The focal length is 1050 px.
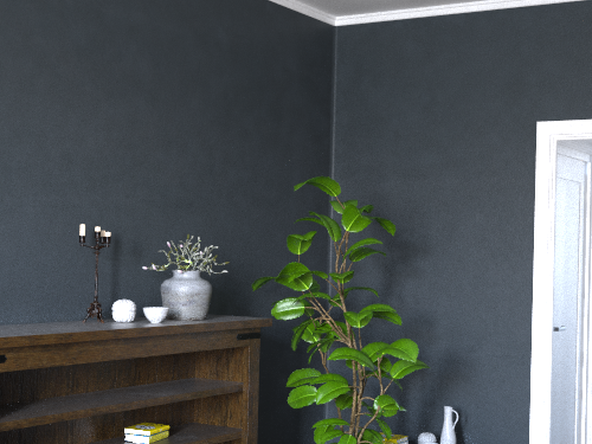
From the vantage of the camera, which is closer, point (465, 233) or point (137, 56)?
point (137, 56)

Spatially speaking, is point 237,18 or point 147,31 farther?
point 237,18

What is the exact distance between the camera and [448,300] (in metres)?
6.19

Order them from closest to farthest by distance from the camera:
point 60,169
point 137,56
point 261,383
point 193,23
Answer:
point 60,169
point 137,56
point 193,23
point 261,383

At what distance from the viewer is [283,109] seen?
6.19 m

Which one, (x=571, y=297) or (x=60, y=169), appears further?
(x=571, y=297)

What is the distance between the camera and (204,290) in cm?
495

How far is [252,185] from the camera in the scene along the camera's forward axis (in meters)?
5.93

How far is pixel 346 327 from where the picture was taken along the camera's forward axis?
5454 mm

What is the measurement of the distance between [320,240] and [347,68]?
110 centimetres

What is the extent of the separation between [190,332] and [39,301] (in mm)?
666

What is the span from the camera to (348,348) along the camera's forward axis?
5.17 metres

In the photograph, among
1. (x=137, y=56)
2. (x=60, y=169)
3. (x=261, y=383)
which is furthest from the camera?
(x=261, y=383)

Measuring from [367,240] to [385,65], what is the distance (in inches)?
63.2

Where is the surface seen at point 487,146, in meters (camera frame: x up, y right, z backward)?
(0.44, 1.11, -6.09)

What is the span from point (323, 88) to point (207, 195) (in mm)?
1373

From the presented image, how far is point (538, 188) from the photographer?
5.88m

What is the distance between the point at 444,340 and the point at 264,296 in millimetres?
1106

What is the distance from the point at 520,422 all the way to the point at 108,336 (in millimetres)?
2705

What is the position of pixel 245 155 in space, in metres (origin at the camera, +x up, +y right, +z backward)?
(0.37, -0.28, -5.87)

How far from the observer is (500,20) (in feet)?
20.0

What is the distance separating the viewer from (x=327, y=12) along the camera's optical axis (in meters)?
6.54

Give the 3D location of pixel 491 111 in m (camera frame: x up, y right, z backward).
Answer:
(0.64, 1.14, -6.09)
